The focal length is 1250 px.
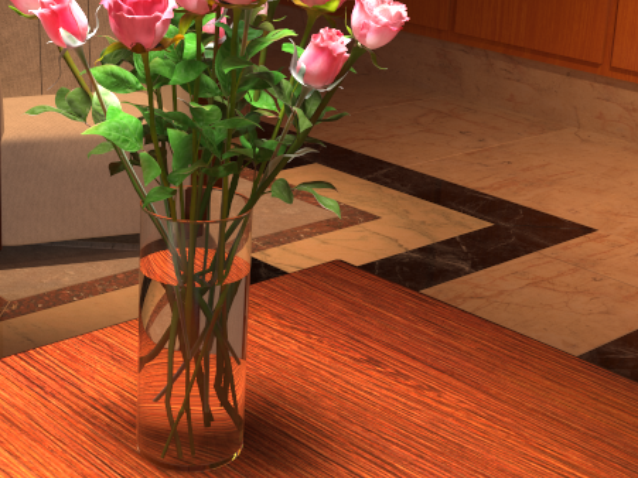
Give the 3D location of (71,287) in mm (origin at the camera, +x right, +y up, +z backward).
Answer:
(-636, -124, -3229)

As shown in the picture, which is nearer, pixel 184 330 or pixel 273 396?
pixel 184 330

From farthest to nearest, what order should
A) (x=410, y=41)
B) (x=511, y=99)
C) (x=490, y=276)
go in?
(x=410, y=41)
(x=511, y=99)
(x=490, y=276)

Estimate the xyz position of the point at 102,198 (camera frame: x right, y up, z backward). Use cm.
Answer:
(-58, 11, -338)

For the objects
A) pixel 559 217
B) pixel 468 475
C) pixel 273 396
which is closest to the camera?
pixel 468 475

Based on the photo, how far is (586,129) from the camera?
509 centimetres

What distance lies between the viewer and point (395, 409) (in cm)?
153

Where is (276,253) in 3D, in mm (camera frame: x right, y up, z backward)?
(-120, -40, -3545)

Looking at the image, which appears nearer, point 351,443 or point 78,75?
point 78,75

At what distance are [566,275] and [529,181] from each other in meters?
0.90

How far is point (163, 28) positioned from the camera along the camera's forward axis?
1089 mm

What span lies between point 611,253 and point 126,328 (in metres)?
2.29

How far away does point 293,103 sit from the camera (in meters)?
1.28

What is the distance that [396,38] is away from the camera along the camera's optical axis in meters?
5.74

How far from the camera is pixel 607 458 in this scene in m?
1.45

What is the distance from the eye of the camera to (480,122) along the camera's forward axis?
5123mm

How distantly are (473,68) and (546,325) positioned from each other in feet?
8.13

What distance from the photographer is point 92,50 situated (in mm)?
3650

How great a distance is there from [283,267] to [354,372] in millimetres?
1829

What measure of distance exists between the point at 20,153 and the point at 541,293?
1425 mm

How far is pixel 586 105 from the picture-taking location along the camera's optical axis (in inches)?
200

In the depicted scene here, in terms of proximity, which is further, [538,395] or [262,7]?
[538,395]

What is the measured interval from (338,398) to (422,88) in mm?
4229
